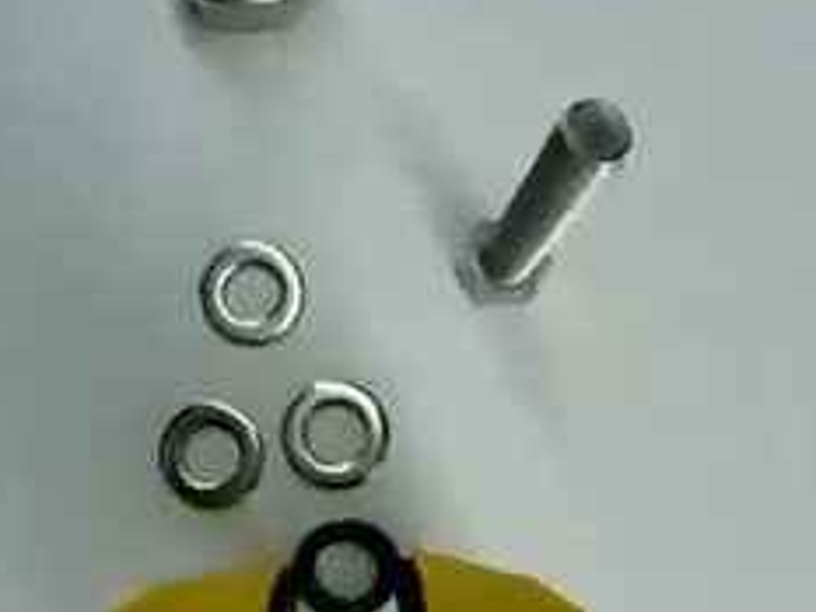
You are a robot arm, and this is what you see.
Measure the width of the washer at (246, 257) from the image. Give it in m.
Roughly 0.020m.

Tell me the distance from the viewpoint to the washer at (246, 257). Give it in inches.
Roughly 5.7in.

